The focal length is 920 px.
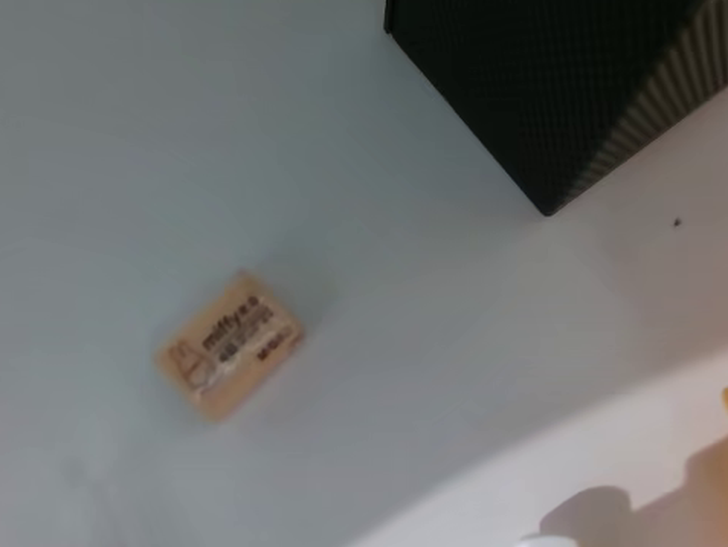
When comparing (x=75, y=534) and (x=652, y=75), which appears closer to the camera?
(x=652, y=75)

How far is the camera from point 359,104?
25.2 cm

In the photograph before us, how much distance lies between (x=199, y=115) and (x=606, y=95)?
11.3 centimetres

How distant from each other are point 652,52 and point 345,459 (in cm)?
11.6

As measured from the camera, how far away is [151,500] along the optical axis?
21.9cm

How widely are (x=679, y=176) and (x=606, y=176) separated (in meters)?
0.019

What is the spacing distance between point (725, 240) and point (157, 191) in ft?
0.487

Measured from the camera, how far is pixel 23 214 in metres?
0.238

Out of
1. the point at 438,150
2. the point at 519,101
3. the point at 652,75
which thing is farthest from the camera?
the point at 438,150

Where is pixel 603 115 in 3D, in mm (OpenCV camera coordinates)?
(48, -32, 188)

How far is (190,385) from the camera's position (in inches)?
8.57

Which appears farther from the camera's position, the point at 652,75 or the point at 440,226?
the point at 440,226

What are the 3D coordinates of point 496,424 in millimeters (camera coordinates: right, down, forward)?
(32, 37, 228)

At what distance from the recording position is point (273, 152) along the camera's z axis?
246 mm

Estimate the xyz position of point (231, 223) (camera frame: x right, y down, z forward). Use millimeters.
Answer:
(-35, -13, 240)

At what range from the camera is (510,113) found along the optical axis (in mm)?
222

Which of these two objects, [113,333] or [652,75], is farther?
[113,333]

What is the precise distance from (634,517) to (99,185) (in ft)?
0.515

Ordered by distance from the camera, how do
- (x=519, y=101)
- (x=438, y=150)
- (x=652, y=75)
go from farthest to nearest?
1. (x=438, y=150)
2. (x=519, y=101)
3. (x=652, y=75)

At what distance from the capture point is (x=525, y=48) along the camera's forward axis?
0.645 feet

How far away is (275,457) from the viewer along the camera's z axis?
22.3cm

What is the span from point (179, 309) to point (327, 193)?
0.049 m

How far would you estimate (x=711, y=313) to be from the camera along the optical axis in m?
0.239
